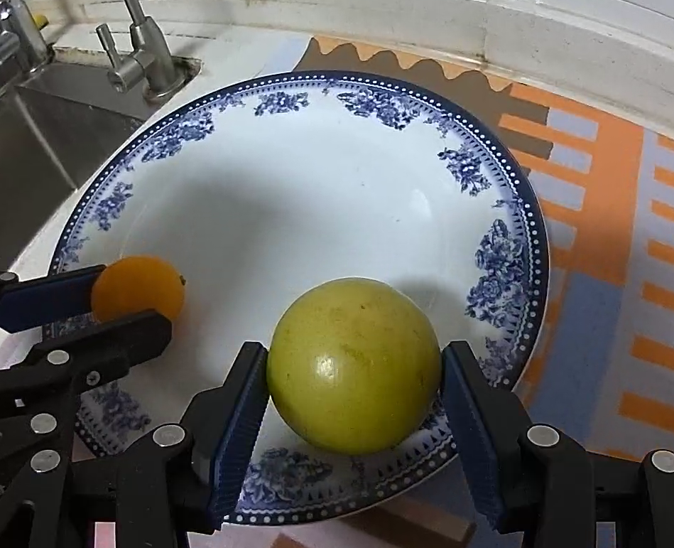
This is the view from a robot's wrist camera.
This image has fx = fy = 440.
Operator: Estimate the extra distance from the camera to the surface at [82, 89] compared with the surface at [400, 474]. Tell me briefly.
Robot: 210 mm, approximately.
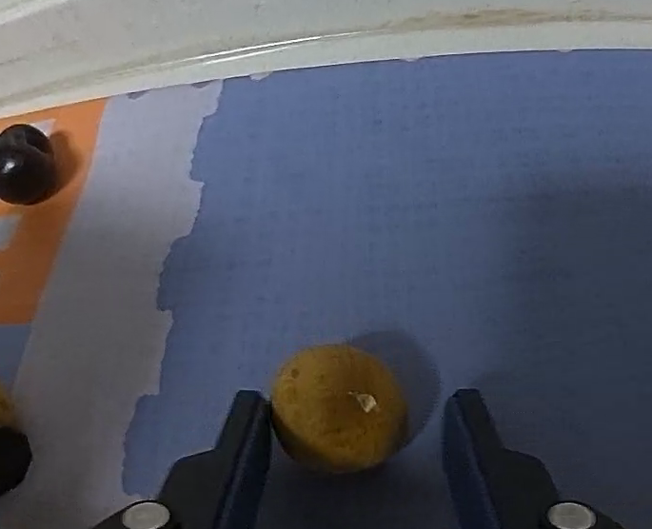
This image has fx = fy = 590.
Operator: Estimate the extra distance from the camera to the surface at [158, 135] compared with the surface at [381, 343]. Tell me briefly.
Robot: 62 mm, approximately.
